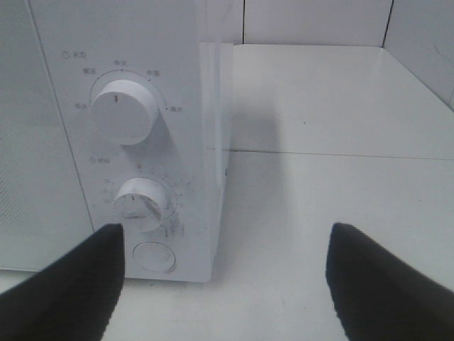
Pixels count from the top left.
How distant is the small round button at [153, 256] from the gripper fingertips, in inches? roughly 7.6 in
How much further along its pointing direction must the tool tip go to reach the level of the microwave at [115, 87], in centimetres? 10.7 cm more.
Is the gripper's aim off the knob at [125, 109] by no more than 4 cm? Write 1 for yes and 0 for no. 0
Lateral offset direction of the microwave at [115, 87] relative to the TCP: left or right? Should be left.
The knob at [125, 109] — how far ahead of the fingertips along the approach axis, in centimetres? It's 10.3 cm.
